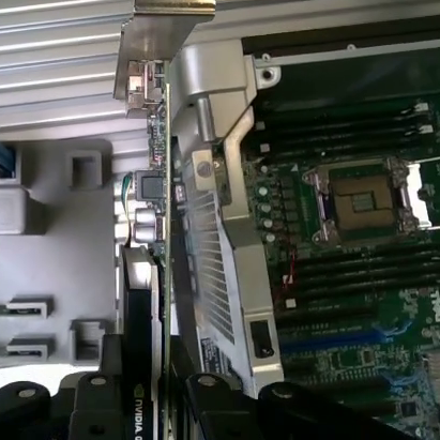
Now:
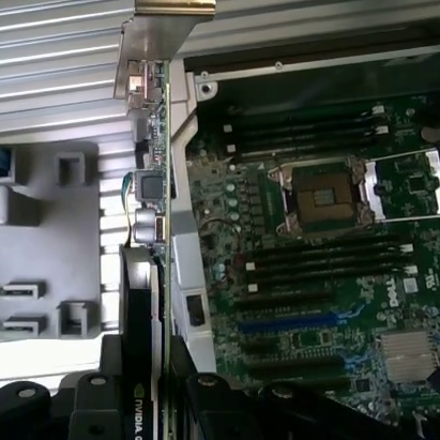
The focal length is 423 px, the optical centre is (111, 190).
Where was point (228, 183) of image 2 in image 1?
[260, 186]
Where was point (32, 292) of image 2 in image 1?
[40, 311]
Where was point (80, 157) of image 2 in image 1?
[96, 157]
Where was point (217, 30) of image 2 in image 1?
[242, 19]
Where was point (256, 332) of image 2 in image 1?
[292, 352]
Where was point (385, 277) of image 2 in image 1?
[430, 290]
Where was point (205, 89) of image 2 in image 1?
[265, 75]
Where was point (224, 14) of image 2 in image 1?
[249, 2]
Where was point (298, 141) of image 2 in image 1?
[334, 141]
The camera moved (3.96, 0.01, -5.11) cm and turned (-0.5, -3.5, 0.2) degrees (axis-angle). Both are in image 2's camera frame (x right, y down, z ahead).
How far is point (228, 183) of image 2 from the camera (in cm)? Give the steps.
Same point in image 1: (260, 186)
Lens distortion: small
Without the rotation = (260, 186) rotated by (0.5, 3.5, -0.2) degrees = (290, 182)
Parallax in x = 290 - 228 = 62 px
Pixels from centre = 290 - 111 = 179 px
Depth = (focal length · move right - pixels from centre · move ahead) / parallax = (423 · 3.96 - 179 · (-5.11)) / 62 = (1675.08 - (-914.69)) / 62 = 2589.77 / 62 = 41.8 cm
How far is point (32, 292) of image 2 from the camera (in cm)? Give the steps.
Same point in image 1: (40, 311)
Lens distortion: small
Without the rotation = (40, 311) rotated by (0.5, 3.5, -0.2) degrees = (67, 306)
Parallax in x = 67 - 32 = 35 px
Pixels from centre = 67 - 111 = -44 px
Depth = (focal length · move right - pixels from centre · move ahead) / parallax = (423 · 3.96 - (-44) · (-5.11)) / 35 = (1675.08 - 224.84) / 35 = 1450.24 / 35 = 41.4 cm
